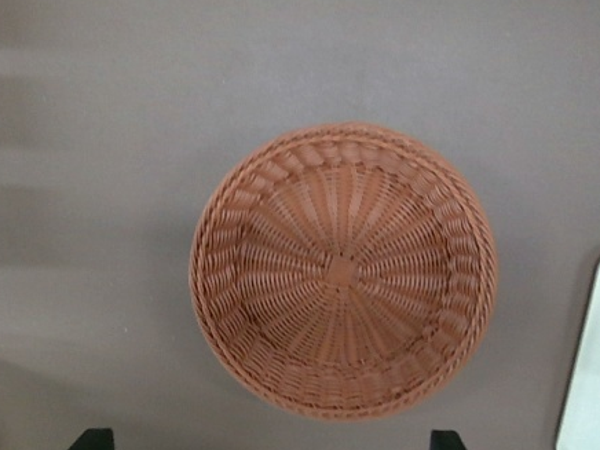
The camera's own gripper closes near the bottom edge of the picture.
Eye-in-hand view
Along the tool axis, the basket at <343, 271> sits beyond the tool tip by 39 centimetres.
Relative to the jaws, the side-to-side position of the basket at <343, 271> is 4 centimetres to the right.
